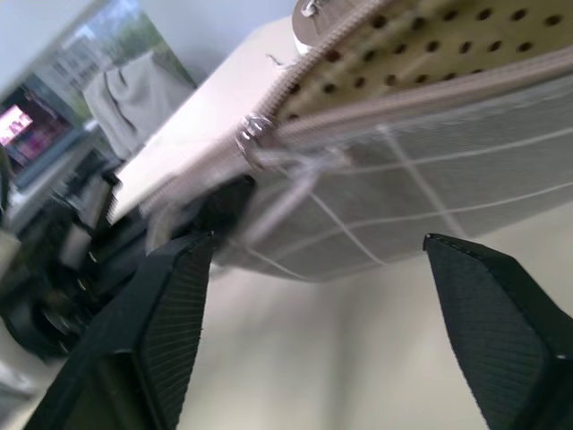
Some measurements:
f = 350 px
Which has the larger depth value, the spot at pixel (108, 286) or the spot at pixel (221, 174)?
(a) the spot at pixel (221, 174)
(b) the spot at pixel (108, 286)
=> (b) the spot at pixel (108, 286)
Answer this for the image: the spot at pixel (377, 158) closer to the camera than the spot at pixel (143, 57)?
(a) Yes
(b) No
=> (a) Yes
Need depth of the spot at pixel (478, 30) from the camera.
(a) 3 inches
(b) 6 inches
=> (a) 3 inches
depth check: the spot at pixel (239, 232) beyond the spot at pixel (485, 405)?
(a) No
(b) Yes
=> (b) Yes
